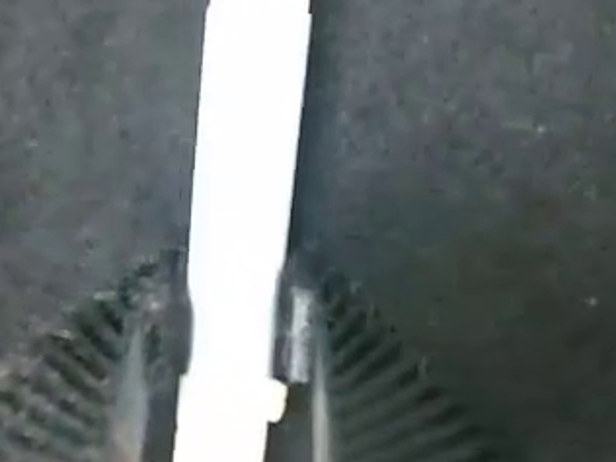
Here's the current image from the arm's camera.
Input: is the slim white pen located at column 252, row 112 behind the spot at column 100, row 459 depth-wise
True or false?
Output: True.
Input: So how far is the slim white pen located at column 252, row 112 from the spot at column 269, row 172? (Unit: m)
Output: About 0.009 meters.
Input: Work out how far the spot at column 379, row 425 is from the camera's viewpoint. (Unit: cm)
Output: About 10.1 centimeters.
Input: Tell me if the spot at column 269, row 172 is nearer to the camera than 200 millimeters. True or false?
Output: True.
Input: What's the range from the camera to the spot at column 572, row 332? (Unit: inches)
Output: About 5.1 inches.
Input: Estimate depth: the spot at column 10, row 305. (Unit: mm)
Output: About 132 millimeters.
